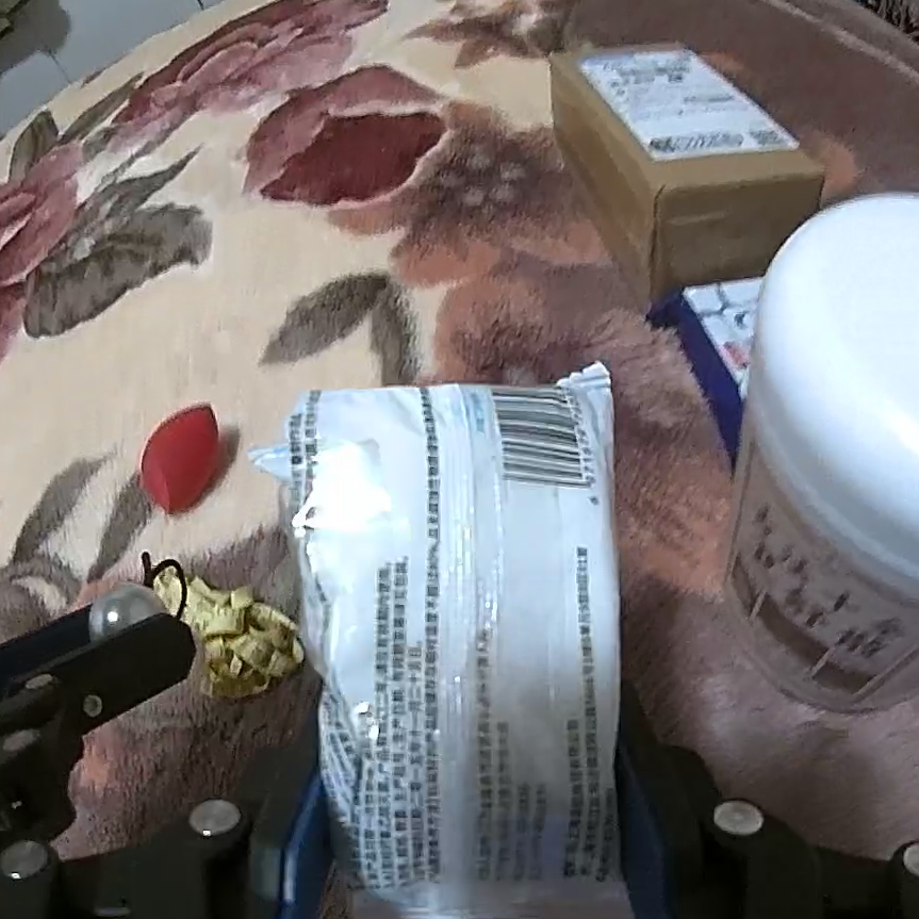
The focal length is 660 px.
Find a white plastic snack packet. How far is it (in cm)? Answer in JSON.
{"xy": [449, 520], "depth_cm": 9.3}
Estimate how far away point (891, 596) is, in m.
0.117
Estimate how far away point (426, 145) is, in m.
0.392
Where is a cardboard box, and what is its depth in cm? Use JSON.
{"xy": [691, 179], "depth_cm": 23.1}
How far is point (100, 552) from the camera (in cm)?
32.3
